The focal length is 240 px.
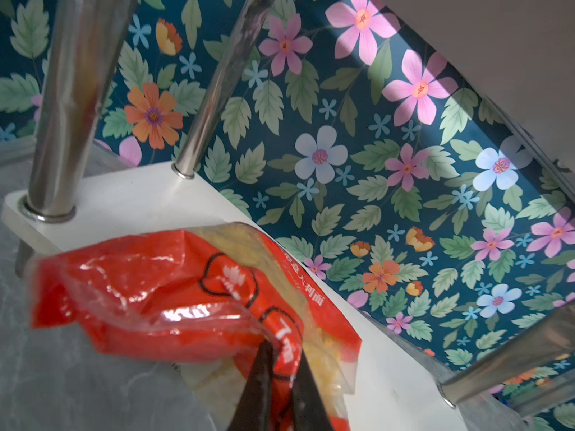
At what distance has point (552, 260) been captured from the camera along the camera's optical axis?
48.6cm

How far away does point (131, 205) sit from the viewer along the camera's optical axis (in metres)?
0.222

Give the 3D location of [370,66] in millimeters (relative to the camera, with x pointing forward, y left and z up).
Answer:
(346, -117, 197)

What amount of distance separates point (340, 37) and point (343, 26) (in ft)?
0.036

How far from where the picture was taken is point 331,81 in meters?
0.354

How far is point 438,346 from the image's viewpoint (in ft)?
1.931

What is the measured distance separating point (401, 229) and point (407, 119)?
0.185m

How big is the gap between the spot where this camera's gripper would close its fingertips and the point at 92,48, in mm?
171

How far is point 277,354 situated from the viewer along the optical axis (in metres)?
0.077

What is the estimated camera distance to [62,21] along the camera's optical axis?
116 mm

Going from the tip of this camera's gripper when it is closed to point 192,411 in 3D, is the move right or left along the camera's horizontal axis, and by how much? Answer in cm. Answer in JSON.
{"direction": "left", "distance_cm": 7.5}

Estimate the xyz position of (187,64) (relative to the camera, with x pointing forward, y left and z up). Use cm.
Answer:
(34.4, 14.3, 20.2)

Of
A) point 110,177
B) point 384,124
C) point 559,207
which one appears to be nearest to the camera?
point 110,177

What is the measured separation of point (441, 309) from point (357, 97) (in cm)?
46.6

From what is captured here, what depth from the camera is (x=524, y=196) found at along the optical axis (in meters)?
0.430

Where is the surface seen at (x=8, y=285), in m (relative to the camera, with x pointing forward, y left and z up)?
(0.177, 0.213, -0.050)

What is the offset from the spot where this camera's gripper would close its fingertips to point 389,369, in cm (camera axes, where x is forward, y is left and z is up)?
(19.8, -12.6, -12.3)

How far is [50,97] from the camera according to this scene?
0.131 meters

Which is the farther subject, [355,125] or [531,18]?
[355,125]

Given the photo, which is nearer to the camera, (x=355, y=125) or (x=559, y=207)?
(x=355, y=125)

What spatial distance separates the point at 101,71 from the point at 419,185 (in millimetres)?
442

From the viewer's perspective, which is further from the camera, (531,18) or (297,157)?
(297,157)

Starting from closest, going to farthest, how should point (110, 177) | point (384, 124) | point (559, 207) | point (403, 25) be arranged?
point (110, 177), point (403, 25), point (384, 124), point (559, 207)

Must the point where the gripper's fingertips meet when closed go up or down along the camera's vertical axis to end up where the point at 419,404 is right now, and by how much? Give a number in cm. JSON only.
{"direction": "down", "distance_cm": 15.5}

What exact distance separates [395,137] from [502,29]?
222mm

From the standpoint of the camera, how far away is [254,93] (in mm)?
359

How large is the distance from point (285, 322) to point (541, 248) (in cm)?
62.8
